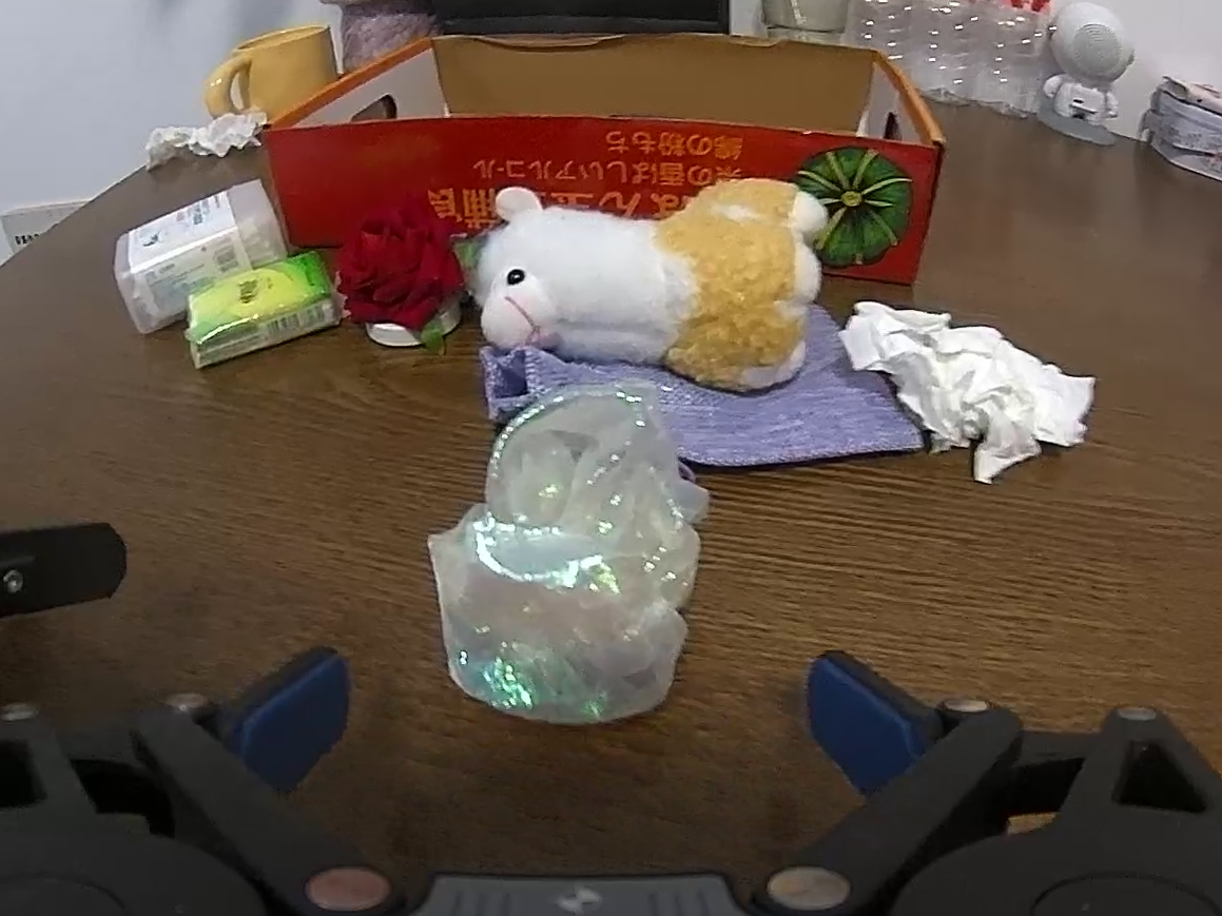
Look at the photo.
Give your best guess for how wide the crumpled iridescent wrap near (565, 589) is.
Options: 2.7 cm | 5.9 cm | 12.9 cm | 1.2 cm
5.9 cm

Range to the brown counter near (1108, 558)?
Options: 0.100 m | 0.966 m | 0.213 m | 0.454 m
0.213 m

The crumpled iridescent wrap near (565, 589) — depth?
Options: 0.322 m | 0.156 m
0.156 m

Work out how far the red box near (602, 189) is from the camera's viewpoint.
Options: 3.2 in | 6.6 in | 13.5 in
13.5 in

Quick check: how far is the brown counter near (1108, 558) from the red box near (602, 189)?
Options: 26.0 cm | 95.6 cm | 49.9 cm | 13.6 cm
26.0 cm

